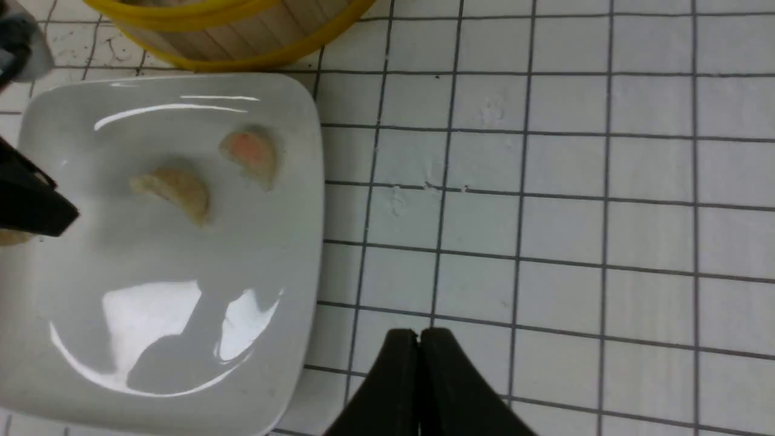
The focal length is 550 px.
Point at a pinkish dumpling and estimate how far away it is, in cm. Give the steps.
Pixel: (249, 151)
Opposite edges: (233, 132), (276, 172)
Size in the image = √((276 − 233)² + (172 − 132)²) = 59 px
Actual size ≈ 3.6 cm
Distance from the camera = focal length × actual size ÷ size in the image = 550 × 3.6 ÷ 59 = 33.6 cm
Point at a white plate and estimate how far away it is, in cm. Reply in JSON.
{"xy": [181, 363], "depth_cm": 34.4}
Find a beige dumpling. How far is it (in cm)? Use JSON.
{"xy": [176, 188], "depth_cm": 35.0}
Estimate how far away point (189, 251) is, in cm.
35.9
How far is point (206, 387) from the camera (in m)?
0.336
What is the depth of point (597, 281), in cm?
30.7
